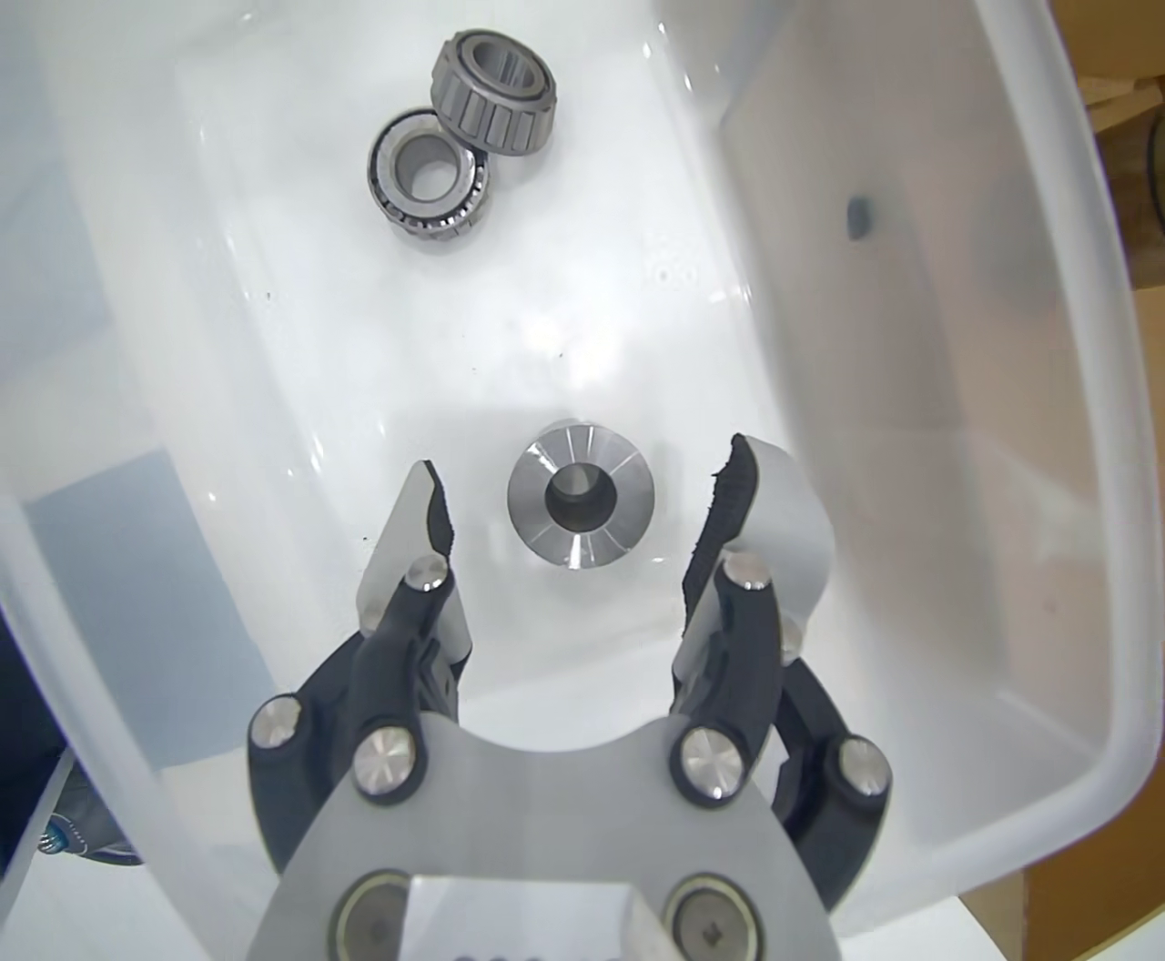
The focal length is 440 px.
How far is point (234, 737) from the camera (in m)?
0.175
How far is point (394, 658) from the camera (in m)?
0.072
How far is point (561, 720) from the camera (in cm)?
17.4
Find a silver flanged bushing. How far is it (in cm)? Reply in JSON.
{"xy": [495, 91], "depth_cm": 11.7}
